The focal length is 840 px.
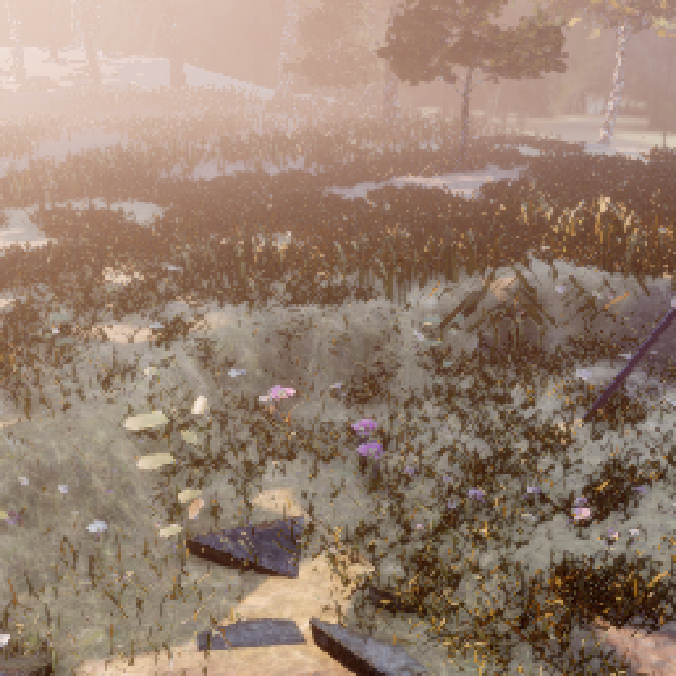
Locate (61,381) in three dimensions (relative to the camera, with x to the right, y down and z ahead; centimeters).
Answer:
(-364, 63, 1128)

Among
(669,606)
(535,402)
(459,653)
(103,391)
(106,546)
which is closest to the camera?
(459,653)

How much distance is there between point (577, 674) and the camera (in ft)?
22.9

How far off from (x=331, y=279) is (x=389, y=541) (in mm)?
8054

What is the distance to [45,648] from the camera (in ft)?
25.3

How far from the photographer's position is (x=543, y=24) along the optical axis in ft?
113

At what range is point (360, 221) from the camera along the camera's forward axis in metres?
23.3

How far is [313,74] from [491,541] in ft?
167

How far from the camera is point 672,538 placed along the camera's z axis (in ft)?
30.8

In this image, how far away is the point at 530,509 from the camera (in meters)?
10.3

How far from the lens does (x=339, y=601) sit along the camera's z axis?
28.2ft

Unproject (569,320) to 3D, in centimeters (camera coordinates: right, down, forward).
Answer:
(464, -27, 1668)

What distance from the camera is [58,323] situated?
14541 mm

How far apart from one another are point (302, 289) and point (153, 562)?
8431 millimetres

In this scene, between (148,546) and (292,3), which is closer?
(148,546)

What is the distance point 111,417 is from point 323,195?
687 inches

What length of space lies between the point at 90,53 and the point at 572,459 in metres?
80.7

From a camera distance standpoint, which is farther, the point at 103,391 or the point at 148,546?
the point at 103,391

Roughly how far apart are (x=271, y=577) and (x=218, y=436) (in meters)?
4.13

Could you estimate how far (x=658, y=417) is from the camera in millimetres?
12966

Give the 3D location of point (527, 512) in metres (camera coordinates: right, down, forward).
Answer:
(2.40, 2.22, 10.25)

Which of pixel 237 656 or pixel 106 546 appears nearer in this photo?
pixel 237 656

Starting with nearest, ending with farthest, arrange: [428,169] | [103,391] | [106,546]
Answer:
[106,546] < [103,391] < [428,169]
